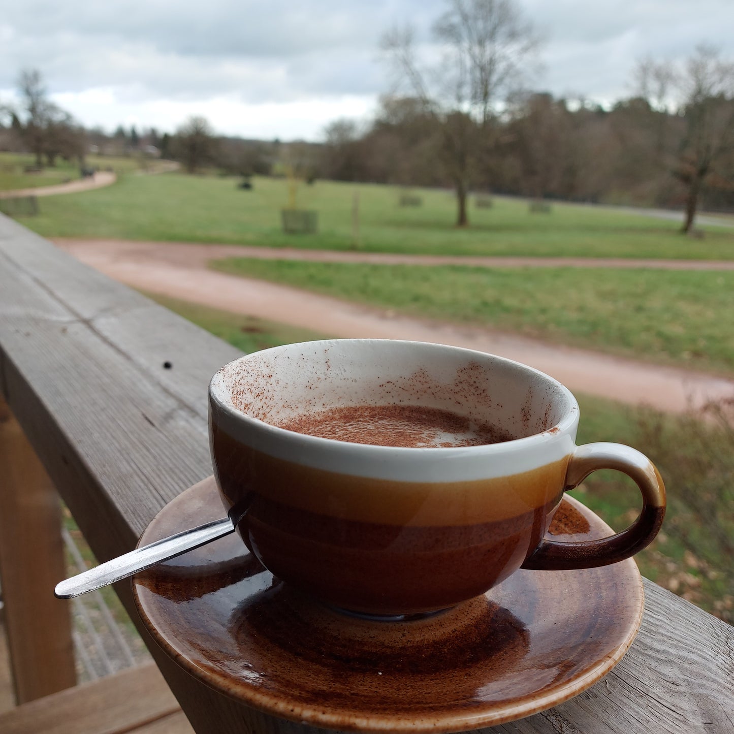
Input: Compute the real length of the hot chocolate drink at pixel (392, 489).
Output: 12.3 cm
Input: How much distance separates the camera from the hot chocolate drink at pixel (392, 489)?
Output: 25.6 cm
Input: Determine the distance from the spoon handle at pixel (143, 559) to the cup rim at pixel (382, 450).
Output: 8.3 cm
